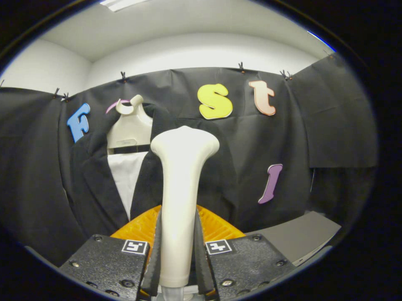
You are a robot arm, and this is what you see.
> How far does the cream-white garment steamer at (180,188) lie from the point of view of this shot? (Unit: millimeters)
119mm
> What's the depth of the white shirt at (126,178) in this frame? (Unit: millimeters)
227mm
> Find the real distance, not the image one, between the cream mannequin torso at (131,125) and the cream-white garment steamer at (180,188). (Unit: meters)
0.217m
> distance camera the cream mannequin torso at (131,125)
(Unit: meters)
0.258m
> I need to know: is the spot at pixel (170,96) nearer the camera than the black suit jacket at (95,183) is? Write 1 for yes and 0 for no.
0
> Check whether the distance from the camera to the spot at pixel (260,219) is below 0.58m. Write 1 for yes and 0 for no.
0
